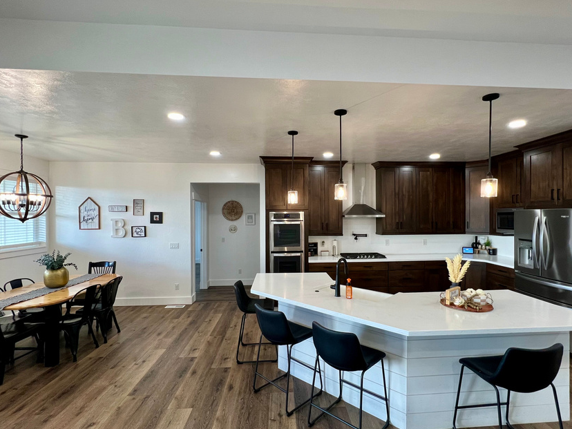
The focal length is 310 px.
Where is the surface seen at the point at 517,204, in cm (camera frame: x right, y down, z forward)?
(349, -15, 444)

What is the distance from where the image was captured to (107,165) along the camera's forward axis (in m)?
5.76

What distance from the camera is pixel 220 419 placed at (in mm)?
2431

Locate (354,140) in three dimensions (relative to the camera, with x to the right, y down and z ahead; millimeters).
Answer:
(894, -960, 3969)

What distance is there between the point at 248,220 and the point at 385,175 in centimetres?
343

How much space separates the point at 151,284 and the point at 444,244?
18.5 feet

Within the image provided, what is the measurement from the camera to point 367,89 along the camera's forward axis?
229cm

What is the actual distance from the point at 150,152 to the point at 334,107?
3.28 m

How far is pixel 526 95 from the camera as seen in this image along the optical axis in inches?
92.0

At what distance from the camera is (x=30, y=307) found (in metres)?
3.16

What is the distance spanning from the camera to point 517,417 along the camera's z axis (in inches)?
88.6

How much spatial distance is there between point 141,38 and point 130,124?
1.50 meters

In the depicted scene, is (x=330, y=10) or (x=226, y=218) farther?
(x=226, y=218)

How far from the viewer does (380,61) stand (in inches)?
82.2

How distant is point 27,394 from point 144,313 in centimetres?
239

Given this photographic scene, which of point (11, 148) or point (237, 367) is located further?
point (11, 148)

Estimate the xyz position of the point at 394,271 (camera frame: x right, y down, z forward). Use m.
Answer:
(1.89, 0.99, 5.19)

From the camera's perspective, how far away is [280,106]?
270cm

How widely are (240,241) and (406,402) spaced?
223 inches

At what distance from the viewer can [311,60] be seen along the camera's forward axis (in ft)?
6.82

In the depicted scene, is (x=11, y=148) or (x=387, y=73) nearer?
(x=387, y=73)

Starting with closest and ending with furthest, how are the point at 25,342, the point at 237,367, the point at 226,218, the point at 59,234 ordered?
the point at 237,367, the point at 25,342, the point at 59,234, the point at 226,218

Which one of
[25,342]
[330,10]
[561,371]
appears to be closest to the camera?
[330,10]
